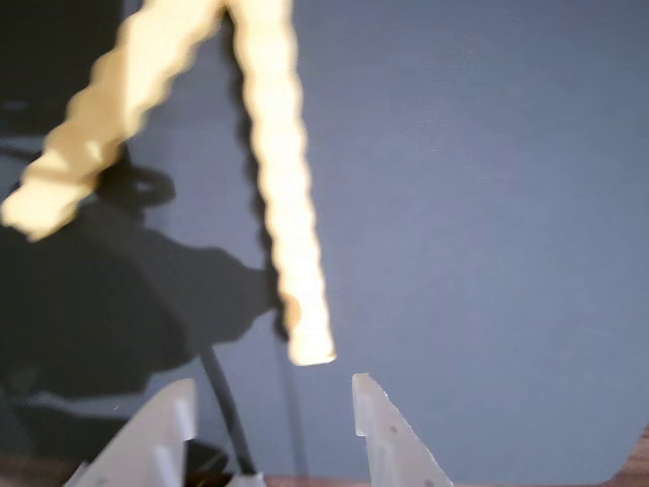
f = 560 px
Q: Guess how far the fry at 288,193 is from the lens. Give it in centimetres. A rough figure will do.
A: Around 14 cm.
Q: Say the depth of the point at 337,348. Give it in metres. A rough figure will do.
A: I'd estimate 0.16 m.
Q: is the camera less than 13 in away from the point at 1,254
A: yes
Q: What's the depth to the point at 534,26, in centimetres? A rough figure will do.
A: Looks like 14 cm.
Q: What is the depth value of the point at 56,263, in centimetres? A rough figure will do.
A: Around 14 cm.
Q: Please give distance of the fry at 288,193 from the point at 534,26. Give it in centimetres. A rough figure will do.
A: Around 9 cm.
